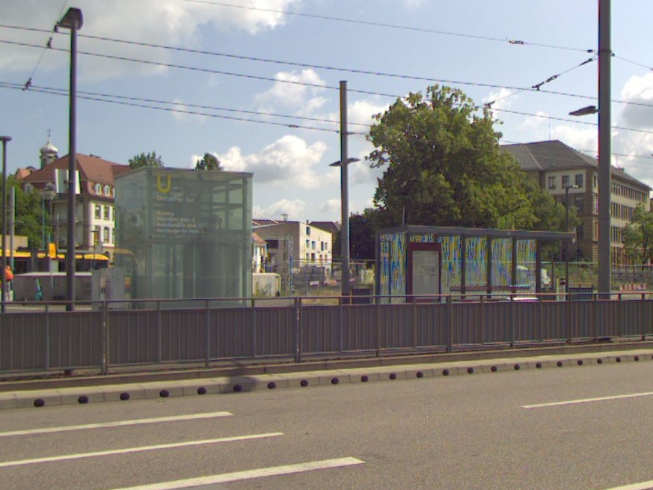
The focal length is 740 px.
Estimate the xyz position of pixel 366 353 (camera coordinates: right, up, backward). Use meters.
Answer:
(0.65, -1.64, -11.57)

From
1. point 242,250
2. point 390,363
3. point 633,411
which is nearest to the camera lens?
point 633,411

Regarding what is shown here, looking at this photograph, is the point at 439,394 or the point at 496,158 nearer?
the point at 439,394

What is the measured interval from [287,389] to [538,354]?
16.6 ft

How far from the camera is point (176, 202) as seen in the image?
2144 cm

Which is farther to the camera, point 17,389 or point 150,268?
point 150,268

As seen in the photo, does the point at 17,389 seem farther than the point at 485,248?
No

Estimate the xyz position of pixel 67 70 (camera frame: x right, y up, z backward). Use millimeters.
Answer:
(-3388, 2196, -9772)

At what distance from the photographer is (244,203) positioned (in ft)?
74.4

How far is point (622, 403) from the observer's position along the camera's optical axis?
8119 millimetres

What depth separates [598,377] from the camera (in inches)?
415

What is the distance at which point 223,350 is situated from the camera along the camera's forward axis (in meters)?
10.5

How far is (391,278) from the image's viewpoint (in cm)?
2488

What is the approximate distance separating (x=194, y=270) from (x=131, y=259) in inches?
72.3

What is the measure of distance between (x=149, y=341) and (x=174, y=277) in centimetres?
1146

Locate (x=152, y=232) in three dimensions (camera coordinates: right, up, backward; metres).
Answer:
(-4.95, 0.34, -21.04)

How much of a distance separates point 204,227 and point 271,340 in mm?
11468

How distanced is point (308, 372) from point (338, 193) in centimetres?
1360

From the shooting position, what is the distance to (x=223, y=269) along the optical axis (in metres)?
22.8

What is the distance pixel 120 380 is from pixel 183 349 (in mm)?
1047

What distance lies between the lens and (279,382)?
33.3 feet

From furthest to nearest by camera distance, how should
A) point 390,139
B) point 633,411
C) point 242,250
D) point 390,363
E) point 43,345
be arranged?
point 390,139
point 242,250
point 390,363
point 43,345
point 633,411

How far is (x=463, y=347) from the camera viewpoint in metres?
12.6
